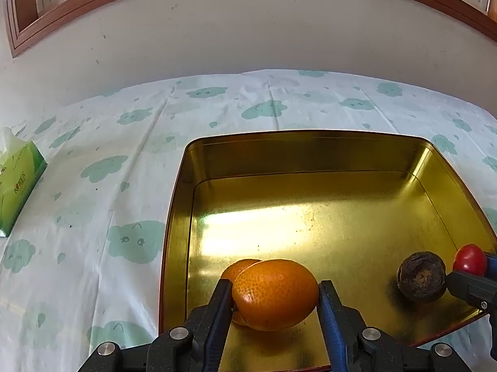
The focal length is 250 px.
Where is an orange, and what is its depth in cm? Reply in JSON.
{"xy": [273, 293], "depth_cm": 10.3}
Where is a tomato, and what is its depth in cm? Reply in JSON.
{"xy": [470, 258], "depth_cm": 12.8}
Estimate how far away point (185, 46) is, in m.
0.45
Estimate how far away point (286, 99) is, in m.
0.35
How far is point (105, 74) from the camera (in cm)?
45.9
